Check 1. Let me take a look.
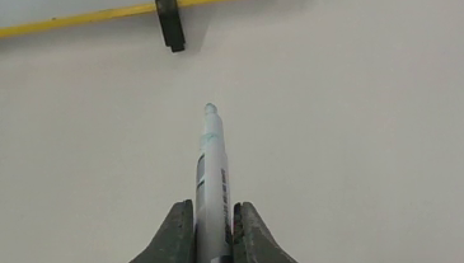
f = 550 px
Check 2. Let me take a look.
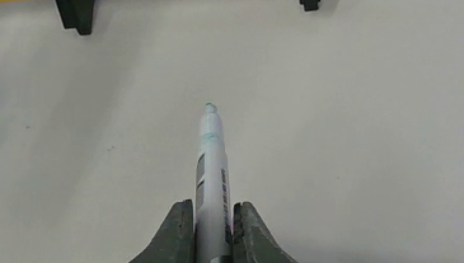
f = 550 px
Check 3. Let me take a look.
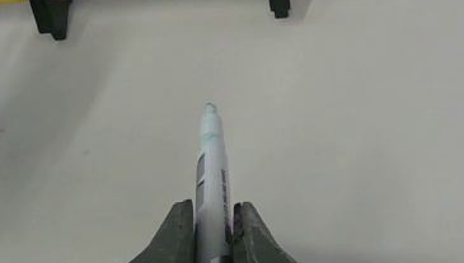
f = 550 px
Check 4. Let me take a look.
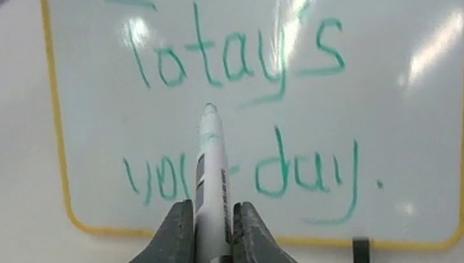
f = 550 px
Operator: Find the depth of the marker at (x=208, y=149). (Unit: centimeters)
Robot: 17.6 centimetres, roughly.
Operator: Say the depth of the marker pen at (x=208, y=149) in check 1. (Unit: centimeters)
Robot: Looks like 17.9 centimetres.
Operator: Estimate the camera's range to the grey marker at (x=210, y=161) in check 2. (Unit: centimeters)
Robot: Its depth is about 17.2 centimetres.
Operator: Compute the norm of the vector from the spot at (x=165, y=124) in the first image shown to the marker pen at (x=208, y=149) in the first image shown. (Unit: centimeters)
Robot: Around 17.1 centimetres, point to point.
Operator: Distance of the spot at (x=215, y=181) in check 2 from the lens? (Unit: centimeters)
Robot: Roughly 16.1 centimetres.
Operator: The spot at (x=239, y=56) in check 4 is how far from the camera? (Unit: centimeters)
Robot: I'd say 44.2 centimetres.
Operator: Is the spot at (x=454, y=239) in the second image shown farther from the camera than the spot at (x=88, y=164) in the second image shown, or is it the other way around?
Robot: The spot at (x=88, y=164) in the second image shown, I'd say.
